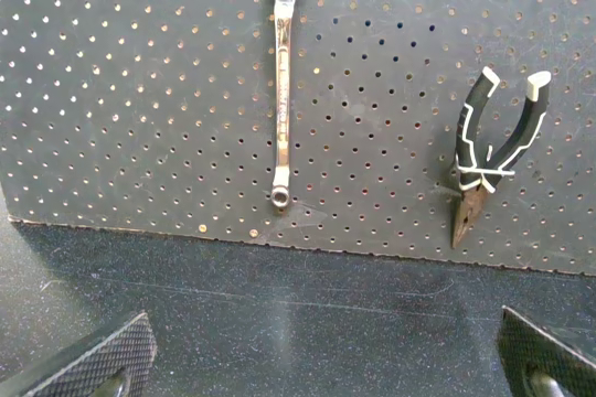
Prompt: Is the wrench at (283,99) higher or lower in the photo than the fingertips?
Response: higher

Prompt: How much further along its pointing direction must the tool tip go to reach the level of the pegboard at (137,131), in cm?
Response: 24.2 cm

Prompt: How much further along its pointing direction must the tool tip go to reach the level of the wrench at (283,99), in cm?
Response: 23.7 cm

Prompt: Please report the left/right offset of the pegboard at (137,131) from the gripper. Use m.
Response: left by 0.183 m

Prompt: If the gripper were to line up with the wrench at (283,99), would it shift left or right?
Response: left

